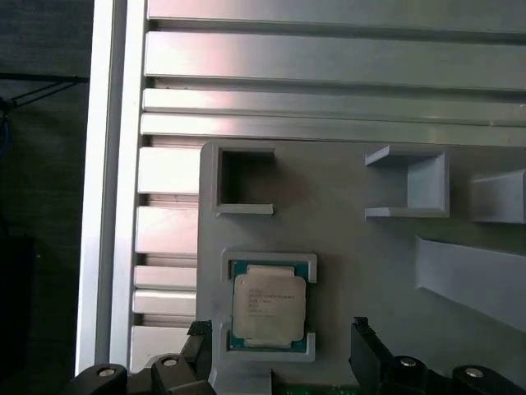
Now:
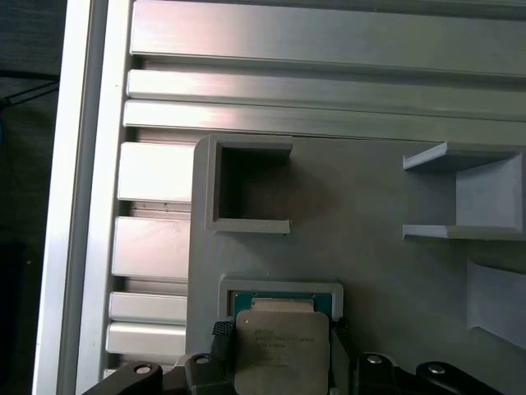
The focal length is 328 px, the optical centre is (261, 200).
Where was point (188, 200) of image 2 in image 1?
[195, 192]
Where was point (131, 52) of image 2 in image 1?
[145, 74]
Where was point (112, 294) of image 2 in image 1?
[136, 267]
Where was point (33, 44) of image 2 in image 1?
[35, 45]
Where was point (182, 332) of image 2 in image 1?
[193, 296]
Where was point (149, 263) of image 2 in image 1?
[165, 243]
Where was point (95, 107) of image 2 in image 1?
[118, 119]
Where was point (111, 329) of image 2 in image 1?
[136, 295]
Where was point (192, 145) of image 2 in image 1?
[198, 148]
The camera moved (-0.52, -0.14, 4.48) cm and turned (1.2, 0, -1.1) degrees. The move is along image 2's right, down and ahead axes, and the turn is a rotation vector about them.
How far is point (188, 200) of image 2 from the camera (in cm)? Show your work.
Match in image 1: (195, 192)
Lens distortion: small
Without the rotation = (195, 192) rotated by (-1.2, 0, 1.1) degrees = (195, 198)
Shift in x = 195 - 188 = 7 px, too small to triangulate
Estimated depth ≈ 17.4 cm
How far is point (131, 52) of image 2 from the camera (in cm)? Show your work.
Match in image 1: (145, 74)
Lens distortion: small
Without the rotation = (145, 74) rotated by (-1.2, 0, 1.1) degrees = (148, 80)
Shift in y = 80 - 52 = 28 px
Pixels from centre = 80 - 200 = -120 px
Depth = (focal length * move down - pixels from centre * move ahead) / shift = (328 * (-0.14) - (-120) * 4.48) / 28 = (-45.92 - (-537.6)) / 28 = 491.68 / 28 = 17.6 cm
